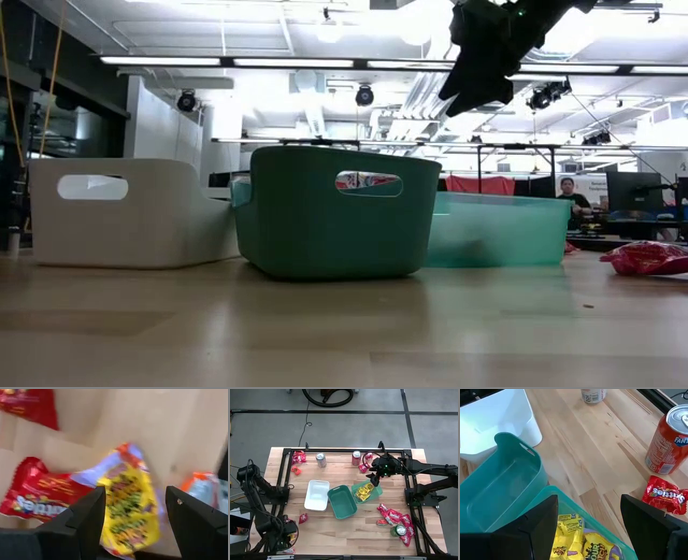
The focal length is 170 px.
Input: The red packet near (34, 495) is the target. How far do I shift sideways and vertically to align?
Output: 0.089 m left, 0.025 m down
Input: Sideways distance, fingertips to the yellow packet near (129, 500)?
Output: 0.004 m left
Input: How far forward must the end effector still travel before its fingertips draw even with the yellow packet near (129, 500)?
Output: Approx. 0.039 m
